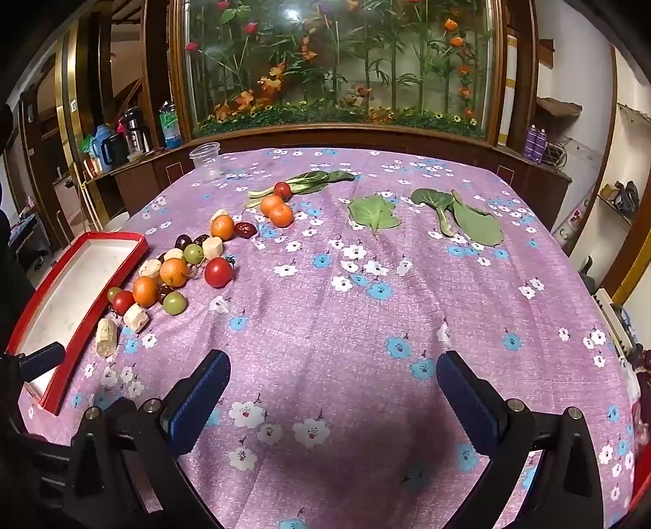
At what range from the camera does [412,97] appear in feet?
3.44

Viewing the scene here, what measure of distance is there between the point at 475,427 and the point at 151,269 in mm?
332

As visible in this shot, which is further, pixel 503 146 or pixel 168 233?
pixel 503 146

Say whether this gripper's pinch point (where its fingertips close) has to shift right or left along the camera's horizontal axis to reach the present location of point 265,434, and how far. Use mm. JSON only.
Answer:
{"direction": "left", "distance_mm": 49}

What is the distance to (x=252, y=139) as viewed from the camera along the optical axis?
1.17 meters

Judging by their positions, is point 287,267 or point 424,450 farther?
point 287,267

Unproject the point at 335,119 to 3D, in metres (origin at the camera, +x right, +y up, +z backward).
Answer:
(0.015, 0.855, -1.133)

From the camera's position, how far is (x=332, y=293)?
0.815ft

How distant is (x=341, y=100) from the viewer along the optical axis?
1092mm

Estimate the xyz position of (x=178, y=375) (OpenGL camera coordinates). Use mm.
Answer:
(-136, -84, -179)

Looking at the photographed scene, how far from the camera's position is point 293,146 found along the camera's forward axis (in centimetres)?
119.4

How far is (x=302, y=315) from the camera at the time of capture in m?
0.23

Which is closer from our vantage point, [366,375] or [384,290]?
[366,375]

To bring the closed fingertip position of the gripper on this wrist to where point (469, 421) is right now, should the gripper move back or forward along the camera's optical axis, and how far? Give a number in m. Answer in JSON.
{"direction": "back", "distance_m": 0.059}

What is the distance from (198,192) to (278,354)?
44.4cm

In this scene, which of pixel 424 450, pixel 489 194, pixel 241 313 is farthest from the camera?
pixel 489 194

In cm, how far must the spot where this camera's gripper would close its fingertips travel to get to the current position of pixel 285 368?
8.1

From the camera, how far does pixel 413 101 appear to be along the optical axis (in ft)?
3.47

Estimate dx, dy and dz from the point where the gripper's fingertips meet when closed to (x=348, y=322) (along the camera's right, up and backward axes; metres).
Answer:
(0.013, -0.001, -0.095)

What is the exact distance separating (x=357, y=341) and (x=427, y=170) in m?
0.50

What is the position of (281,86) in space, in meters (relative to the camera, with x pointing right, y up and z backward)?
(-0.268, 1.028, -1.015)

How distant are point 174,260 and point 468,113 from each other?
1.52m

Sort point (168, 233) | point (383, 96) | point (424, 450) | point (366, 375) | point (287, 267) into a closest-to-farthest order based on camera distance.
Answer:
point (424, 450) < point (366, 375) < point (287, 267) < point (168, 233) < point (383, 96)

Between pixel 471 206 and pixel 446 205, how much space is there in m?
0.08

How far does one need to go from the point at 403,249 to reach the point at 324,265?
0.313ft

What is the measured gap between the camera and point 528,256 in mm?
295

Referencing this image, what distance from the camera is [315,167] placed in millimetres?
535
